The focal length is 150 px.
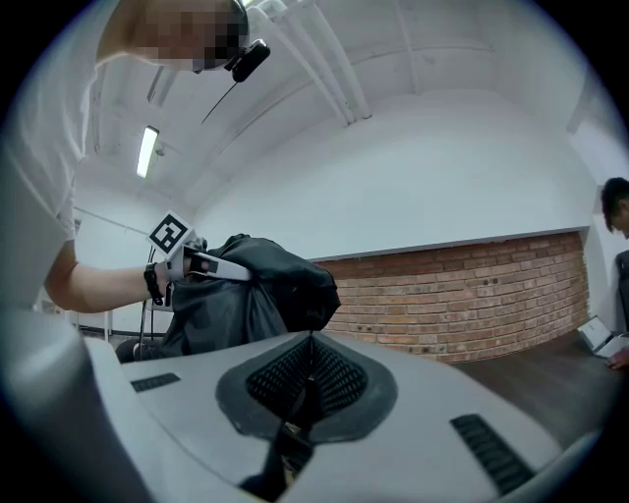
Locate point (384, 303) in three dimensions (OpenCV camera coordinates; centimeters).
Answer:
(42.0, 30.3, 82.4)

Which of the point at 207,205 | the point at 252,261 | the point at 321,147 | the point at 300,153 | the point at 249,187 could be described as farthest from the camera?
the point at 207,205

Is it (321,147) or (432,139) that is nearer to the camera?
(432,139)

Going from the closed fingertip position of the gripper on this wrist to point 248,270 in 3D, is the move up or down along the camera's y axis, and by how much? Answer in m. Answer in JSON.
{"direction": "up", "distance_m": 0.024}

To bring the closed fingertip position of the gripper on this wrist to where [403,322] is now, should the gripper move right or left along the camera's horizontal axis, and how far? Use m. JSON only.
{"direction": "right", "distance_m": 0.517}

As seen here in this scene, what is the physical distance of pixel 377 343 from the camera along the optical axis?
30.51 inches

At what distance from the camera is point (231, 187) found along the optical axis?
1.992 m

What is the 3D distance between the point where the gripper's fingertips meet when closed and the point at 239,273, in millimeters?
166

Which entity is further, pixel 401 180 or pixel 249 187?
pixel 249 187

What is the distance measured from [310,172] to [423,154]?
909 millimetres

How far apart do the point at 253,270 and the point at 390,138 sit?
1351 mm

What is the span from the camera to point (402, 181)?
0.822m

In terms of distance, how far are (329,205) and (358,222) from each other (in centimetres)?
26.3

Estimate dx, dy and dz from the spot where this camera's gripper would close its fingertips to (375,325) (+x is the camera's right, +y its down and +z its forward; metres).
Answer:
(0.376, 0.389, 0.706)

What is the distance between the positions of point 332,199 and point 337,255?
42.4cm

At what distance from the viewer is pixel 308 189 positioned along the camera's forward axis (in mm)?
1193

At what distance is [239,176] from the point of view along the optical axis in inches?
77.11

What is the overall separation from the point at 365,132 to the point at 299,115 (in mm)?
801

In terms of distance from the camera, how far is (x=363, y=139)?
1040 mm

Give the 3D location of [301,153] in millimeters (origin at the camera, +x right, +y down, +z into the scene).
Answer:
(-142, -1025, 1365)

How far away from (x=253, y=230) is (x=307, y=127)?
52.99 inches

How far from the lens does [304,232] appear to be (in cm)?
111.1

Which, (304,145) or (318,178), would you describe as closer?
(318,178)

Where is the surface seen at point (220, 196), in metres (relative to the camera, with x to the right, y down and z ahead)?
(-1.552, -0.921, 2.123)

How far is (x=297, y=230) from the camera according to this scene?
3.770 feet

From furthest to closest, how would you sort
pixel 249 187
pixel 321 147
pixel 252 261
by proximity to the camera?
pixel 249 187 → pixel 321 147 → pixel 252 261

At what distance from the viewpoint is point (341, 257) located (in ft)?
3.115
